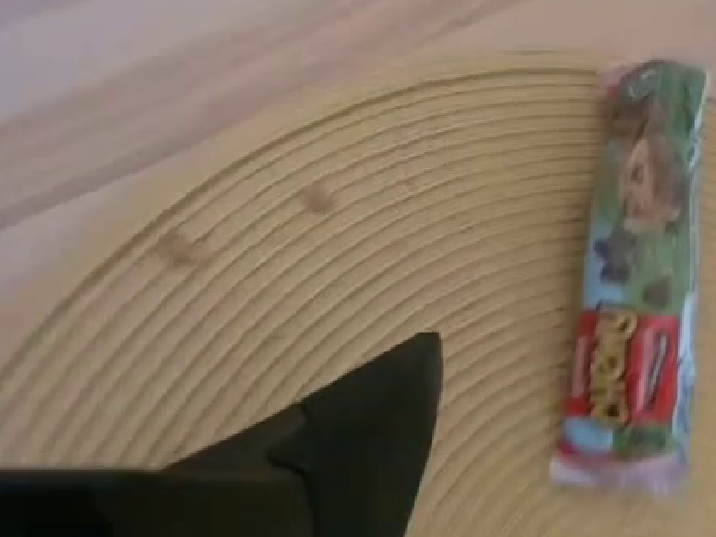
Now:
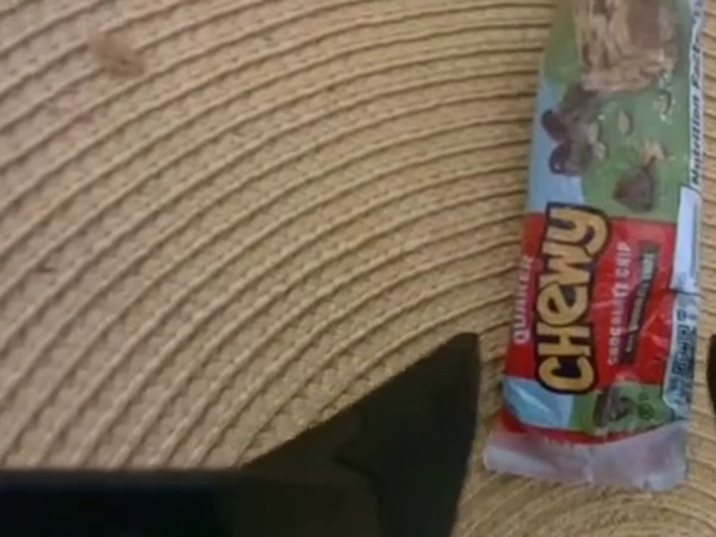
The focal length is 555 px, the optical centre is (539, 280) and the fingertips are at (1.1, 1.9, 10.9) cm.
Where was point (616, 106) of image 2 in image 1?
[643, 241]
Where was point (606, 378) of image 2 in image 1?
[636, 417]
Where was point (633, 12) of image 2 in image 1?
[655, 181]
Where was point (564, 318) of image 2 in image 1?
[609, 378]
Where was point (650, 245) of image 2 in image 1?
[664, 331]
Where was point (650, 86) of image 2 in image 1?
[665, 228]
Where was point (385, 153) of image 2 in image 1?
[486, 261]
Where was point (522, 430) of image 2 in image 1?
[575, 453]
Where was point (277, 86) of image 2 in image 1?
[417, 216]
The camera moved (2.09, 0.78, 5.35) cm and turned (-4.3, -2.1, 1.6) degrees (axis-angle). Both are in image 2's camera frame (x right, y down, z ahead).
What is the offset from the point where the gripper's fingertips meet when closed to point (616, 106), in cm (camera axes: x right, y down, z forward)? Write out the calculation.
Same point in image 1: (643, 241)
Lens distortion: small
With the camera's turn undone = (643, 241) rotated by (4.3, 2.1, -1.6) degrees = (663, 195)
Shift in y = 195 - 106 = 89 px
Pixels from centre = 195 - 280 = -85 px
Depth = (focal length * move down - pixels from centre * move ahead) / shift = (555 * 0.78 - (-85) * 5.35) / 89 = (432.9 - (-454.75)) / 89 = 887.65 / 89 = 10.0 cm
Right of the camera = (x - centre x) * depth / focal length = (616 - 539) * 10.0 / 555 = 1.4 cm
Down from the camera = (y - centre y) * depth / focal length = (106 - 280) * 10.0 / 555 = -3.1 cm
From the fingertips = (right, down, depth) - fingertips = (1.4, -3.1, 10.0) - (1.1, 1.9, 10.9) = (0.3, -5.0, -0.9) cm
Would closing now pinch that exact spot? no
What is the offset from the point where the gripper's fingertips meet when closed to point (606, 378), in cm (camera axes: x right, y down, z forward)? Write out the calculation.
Same point in image 1: (636, 417)
Lens distortion: small
With the camera's turn undone = (636, 417) rotated by (4.3, 2.1, -1.6) degrees = (659, 371)
Shift in x = 659 - 606 = 53 px
Pixels from centre = 659 - 539 = 120 px
Depth = (focal length * move right - pixels from centre * move ahead) / shift = (555 * 2.09 - 120 * 5.35) / 53 = (1159.95 - 642) / 53 = 517.95 / 53 = 9.8 cm
Right of the camera = (x - centre x) * depth / focal length = (606 - 539) * 9.8 / 555 = 1.2 cm
Down from the camera = (y - centre y) * depth / focal length = (378 - 280) * 9.8 / 555 = 1.7 cm
From the fingertips = (right, down, depth) - fingertips = (1.2, 1.7, 9.8) - (1.1, 1.9, 10.9) = (0.1, -0.2, -1.1) cm
Would closing now pinch that exact spot? yes
